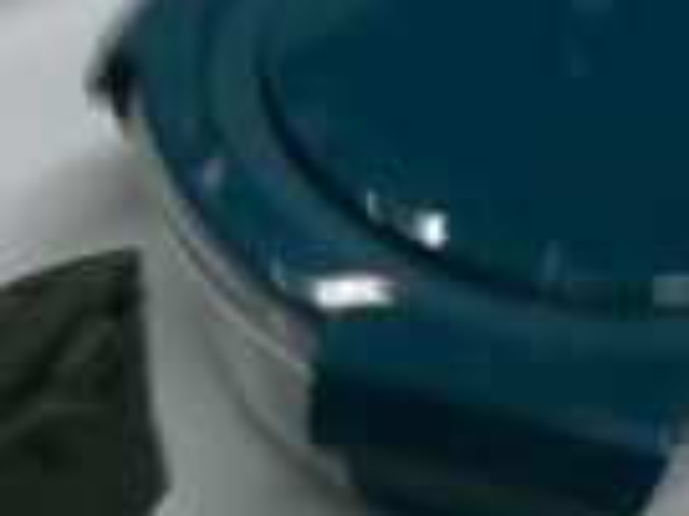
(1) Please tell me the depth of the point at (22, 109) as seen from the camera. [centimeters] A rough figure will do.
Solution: It's roughly 28 centimeters from the lens.
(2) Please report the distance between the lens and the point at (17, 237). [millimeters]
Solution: It's roughly 251 millimeters from the lens.
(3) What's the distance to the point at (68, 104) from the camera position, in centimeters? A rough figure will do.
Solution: 28 centimeters from the camera.
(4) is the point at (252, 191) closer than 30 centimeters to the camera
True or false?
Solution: true
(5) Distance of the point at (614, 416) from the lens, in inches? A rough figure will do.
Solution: I'd say 6 inches.
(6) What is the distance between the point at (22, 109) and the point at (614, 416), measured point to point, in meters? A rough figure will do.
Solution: My estimate is 0.19 meters.
